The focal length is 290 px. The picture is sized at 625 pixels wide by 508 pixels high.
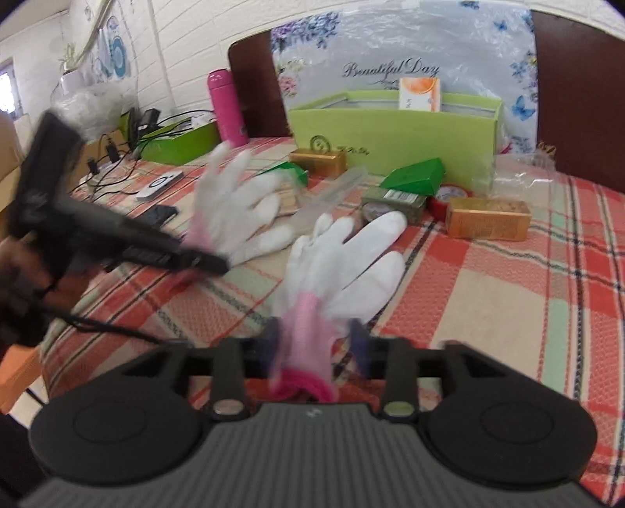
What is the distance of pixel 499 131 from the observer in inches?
10.21

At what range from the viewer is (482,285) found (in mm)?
194

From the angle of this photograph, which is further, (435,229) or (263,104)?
(263,104)

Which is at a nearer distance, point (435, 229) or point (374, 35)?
point (435, 229)

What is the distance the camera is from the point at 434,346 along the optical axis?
16.5 centimetres

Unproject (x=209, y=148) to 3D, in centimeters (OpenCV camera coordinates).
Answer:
(-25.2, -25.4, 64.2)

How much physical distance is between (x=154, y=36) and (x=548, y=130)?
112.5 cm

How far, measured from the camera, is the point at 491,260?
0.211 meters

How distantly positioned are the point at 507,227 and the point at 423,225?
0.268 feet

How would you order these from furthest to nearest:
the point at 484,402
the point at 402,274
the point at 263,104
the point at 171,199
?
the point at 263,104
the point at 171,199
the point at 402,274
the point at 484,402

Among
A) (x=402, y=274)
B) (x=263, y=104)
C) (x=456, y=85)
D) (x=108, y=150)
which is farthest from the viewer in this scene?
(x=108, y=150)

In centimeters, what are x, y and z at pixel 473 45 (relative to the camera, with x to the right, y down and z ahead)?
(22.9, -29.7, 28.7)

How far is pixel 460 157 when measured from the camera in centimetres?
27.0

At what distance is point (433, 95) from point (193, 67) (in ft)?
2.287

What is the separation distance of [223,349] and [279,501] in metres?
0.058

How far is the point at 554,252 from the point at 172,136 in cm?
74.8

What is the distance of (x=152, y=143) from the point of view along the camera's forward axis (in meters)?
0.642

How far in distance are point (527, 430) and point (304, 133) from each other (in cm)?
40.5

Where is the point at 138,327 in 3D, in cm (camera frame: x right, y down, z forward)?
(-15.4, 6.6, 21.7)

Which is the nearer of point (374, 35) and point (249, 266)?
point (249, 266)

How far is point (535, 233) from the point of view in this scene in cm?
22.2

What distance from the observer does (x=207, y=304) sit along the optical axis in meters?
0.229

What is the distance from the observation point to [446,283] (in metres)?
0.203
